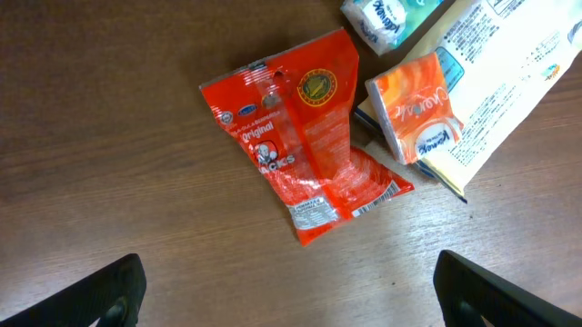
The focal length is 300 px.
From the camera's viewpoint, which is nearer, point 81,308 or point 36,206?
point 81,308

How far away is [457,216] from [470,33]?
18.1 cm

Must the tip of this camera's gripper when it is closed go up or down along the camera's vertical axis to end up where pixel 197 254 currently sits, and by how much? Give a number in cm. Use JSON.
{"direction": "down", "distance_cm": 4.7}

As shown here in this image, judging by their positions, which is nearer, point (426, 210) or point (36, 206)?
point (36, 206)

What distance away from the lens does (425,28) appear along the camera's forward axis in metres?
0.266

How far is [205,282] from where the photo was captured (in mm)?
268

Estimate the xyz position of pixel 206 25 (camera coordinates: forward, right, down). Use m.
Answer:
(0.229, -0.066, -0.108)

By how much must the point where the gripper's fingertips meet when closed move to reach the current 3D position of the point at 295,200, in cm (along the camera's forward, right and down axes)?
(13.4, 0.3, -0.6)

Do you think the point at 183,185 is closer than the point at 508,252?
Yes

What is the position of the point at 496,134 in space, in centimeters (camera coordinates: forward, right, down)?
(26.9, 18.8, -2.7)

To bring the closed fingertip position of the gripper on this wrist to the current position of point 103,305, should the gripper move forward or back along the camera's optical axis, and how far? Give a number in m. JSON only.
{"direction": "back", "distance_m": 0.020}

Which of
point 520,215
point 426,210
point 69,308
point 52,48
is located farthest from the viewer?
point 520,215

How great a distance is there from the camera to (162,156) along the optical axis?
0.240 metres

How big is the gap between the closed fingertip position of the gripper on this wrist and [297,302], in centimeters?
22.3

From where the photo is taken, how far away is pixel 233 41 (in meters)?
0.235

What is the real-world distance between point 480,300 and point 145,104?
240 millimetres

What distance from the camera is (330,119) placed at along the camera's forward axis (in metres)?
0.205

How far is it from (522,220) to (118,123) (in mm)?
421

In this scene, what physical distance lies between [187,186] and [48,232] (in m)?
0.114

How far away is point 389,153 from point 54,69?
28.2cm

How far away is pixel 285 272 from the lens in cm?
28.3

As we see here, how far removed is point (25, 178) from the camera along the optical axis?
0.223 meters

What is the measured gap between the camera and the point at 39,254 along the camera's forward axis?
235 mm

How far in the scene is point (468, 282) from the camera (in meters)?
0.078

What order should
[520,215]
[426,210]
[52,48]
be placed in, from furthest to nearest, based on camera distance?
[520,215] > [426,210] > [52,48]

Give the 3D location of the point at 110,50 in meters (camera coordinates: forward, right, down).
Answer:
(0.219, -0.136, -0.085)

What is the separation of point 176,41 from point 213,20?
0.107 ft
